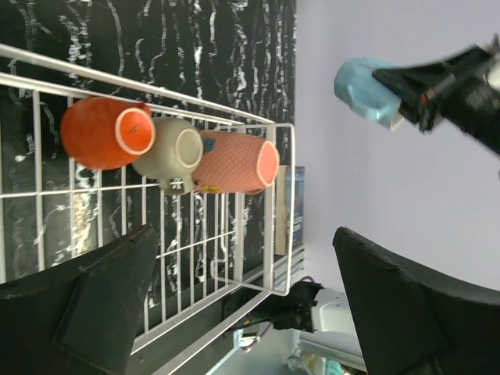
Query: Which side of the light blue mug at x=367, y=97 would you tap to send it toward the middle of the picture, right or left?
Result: Right.
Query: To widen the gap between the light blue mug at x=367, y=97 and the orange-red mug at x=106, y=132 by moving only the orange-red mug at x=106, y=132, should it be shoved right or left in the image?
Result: Left.
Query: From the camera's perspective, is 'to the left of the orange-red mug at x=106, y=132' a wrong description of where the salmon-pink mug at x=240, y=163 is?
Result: Yes.
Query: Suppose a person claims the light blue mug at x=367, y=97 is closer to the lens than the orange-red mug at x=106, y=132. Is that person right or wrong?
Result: Wrong.
